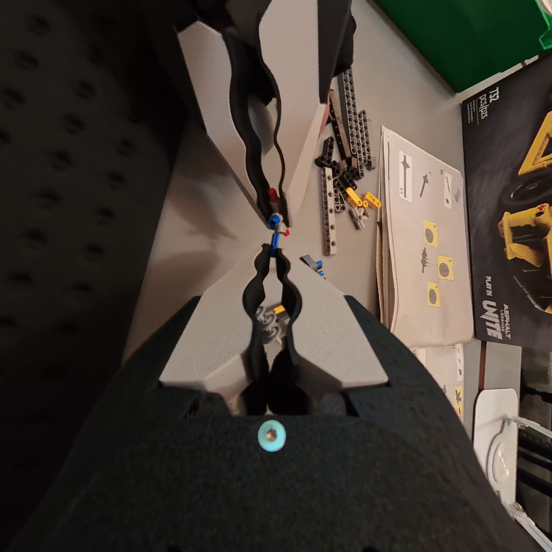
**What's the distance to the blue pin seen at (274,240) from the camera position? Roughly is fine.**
roughly 14 cm

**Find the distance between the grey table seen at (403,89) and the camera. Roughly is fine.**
roughly 30 cm

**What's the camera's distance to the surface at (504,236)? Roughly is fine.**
roughly 33 cm

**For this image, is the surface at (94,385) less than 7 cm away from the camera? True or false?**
false

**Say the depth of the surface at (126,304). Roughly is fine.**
roughly 14 cm

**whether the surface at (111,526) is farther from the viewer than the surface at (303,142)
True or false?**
false

